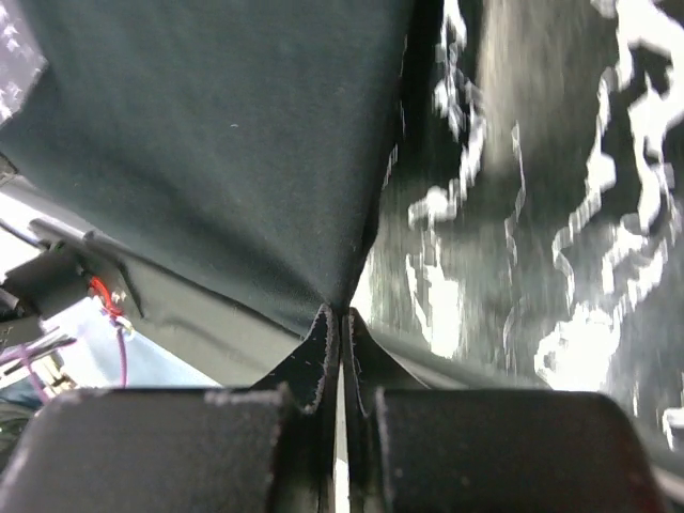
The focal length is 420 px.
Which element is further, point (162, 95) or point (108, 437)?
point (162, 95)

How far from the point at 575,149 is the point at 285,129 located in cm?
11.3

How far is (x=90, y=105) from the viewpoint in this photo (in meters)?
0.247

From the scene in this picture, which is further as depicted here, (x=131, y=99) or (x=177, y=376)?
(x=177, y=376)

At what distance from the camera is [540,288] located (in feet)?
0.518

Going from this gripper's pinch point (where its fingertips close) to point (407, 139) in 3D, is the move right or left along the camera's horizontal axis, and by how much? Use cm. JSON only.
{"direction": "right", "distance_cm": 2.5}

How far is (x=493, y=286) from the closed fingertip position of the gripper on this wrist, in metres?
0.065

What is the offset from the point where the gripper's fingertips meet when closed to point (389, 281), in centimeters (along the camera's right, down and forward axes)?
(2.3, -0.9, 5.4)

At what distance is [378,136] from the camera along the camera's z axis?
0.160m

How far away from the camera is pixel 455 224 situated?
6.51 inches

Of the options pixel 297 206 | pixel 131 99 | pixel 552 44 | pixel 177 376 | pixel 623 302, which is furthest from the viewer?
pixel 177 376

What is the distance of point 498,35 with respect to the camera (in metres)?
0.123

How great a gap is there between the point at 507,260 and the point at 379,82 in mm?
82

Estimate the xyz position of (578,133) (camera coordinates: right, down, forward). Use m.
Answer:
(0.070, -0.038, 0.124)

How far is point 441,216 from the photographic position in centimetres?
16.7

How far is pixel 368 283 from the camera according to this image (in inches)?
8.38

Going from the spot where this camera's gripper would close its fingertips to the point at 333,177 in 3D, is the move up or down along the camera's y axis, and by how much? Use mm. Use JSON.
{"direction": "up", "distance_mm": 55}

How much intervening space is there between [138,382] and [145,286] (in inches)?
11.06

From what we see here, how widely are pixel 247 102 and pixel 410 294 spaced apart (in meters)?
0.115

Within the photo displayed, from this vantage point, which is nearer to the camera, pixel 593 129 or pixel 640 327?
pixel 593 129

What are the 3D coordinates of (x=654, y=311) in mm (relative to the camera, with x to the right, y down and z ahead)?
(102, 17, 137)

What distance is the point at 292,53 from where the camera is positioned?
0.535 ft

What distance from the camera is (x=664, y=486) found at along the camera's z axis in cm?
17.0

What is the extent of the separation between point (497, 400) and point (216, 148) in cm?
20.2

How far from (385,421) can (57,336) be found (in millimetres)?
888

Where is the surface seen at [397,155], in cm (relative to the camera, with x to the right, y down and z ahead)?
(2.0, -4.2, 16.5)

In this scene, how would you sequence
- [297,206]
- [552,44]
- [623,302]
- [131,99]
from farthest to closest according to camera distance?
[131,99] > [297,206] > [623,302] > [552,44]
